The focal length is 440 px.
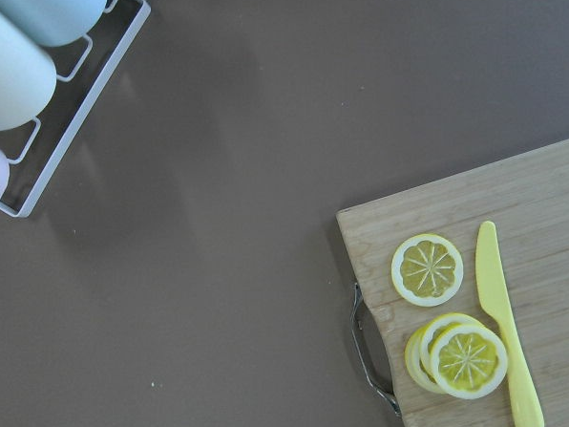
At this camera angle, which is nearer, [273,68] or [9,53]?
[9,53]

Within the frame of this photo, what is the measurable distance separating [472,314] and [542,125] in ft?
0.567

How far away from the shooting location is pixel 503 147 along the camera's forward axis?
378 millimetres

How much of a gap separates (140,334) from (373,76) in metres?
0.305

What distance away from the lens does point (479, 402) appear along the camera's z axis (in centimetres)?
35.4

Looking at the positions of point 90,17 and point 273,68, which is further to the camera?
point 273,68

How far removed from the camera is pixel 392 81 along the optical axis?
0.388 m

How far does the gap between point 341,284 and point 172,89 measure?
230mm

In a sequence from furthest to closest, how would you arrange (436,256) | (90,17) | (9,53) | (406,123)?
1. (406,123)
2. (436,256)
3. (90,17)
4. (9,53)

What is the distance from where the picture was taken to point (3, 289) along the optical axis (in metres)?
0.401

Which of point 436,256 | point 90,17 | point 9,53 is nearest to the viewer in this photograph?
point 9,53

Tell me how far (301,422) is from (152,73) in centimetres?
33.4

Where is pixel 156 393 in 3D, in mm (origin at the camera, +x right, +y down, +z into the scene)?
(-111, 156, 387)

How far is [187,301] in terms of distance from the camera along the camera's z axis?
0.390 m

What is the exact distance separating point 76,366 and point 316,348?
0.211 m

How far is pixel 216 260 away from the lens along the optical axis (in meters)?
0.390

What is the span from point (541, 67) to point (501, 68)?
0.034 metres

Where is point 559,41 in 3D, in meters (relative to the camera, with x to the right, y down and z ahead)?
(0.239, -0.149, 0.380)

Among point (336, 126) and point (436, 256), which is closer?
point (436, 256)

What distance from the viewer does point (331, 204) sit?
386mm

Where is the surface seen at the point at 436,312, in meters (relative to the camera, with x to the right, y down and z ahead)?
(0.123, 0.080, 0.359)

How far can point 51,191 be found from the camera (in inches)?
15.90

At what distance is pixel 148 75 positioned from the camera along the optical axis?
15.90 inches
